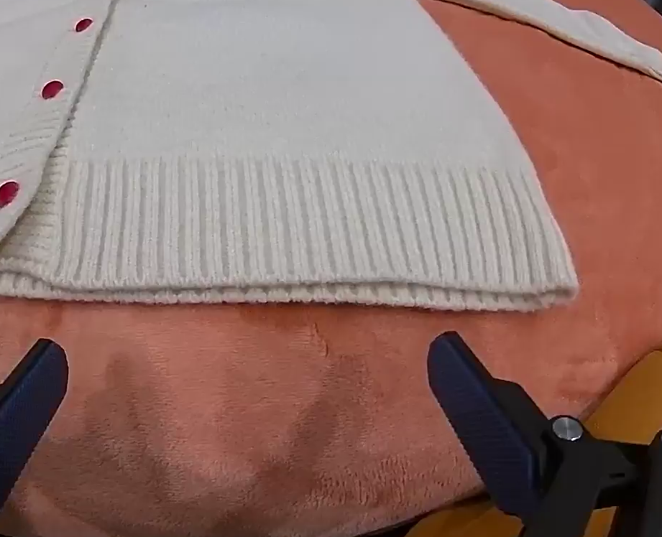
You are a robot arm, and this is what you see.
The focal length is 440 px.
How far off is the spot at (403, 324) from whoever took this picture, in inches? 6.2
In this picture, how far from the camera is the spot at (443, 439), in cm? 13.9
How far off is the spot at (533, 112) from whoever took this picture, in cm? 25.9
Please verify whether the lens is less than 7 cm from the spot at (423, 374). no
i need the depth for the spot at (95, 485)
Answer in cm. 10.9
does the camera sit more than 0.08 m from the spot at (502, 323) yes
